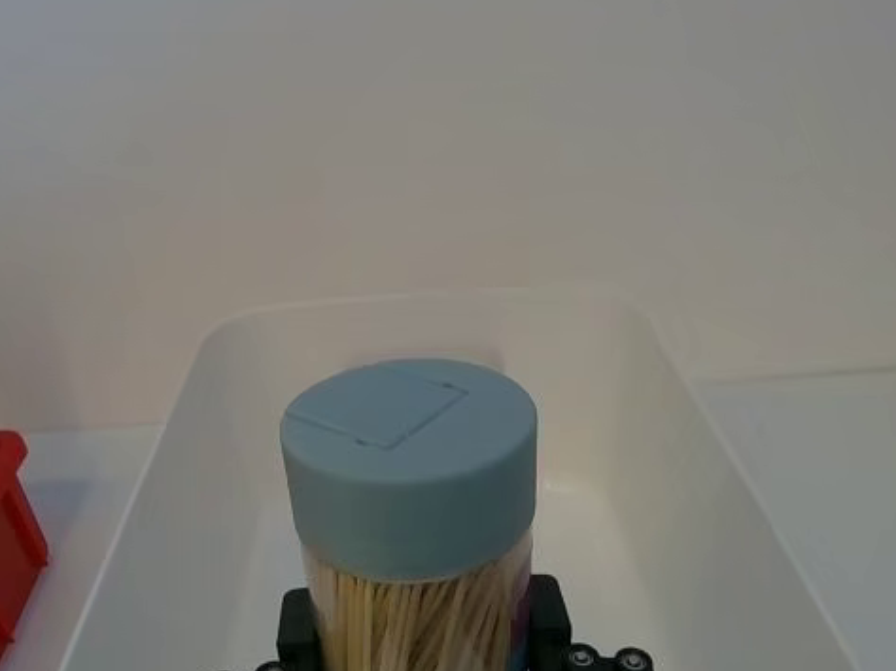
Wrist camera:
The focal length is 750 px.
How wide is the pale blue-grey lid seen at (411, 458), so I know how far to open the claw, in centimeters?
4.2 cm
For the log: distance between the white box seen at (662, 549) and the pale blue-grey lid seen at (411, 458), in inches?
8.2 in
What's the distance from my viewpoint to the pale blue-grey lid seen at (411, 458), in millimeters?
118 mm
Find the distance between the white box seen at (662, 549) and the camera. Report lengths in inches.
11.6 in
